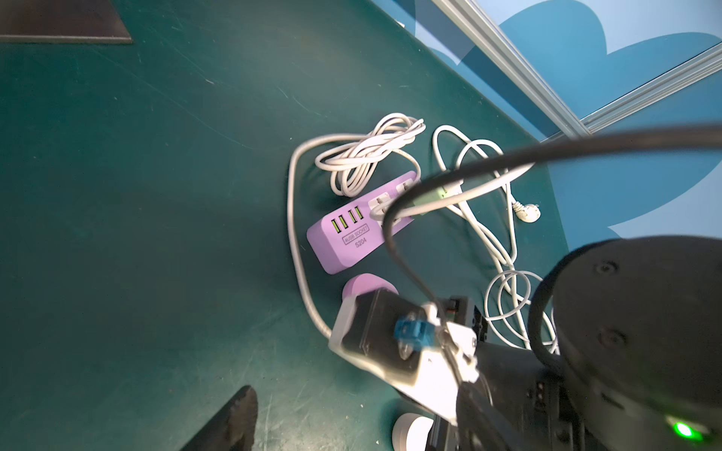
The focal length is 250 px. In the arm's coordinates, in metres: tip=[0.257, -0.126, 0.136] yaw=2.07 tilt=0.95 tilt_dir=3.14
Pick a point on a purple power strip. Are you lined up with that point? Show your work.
Purple power strip: at (344, 237)
Going straight down, the gripper lands at: (265, 363)
Offset right in the image ≈ 0.050 m
Offset up in the image ≈ 0.094 m
Image right, in the arm's axes = (cos(yaw), sin(yaw)) = (cos(2.07), sin(2.07)) = (-0.479, 0.878)
Image up, in the arm's axes = (-sin(yaw), cos(yaw)) = (-0.878, -0.479)
Move = offset right × image right + offset up × image up = 0.050 × (-0.479, 0.878) + 0.094 × (-0.878, -0.479) = (-0.106, -0.001) m
Target = tip + move = (0.257, -0.126) + (-0.106, -0.001) = (0.151, -0.127) m
Distance to move = √((-0.106)² + (-0.001)²) = 0.106 m
Lined up (within 0.02 m)? 0.106 ≥ 0.02, so no
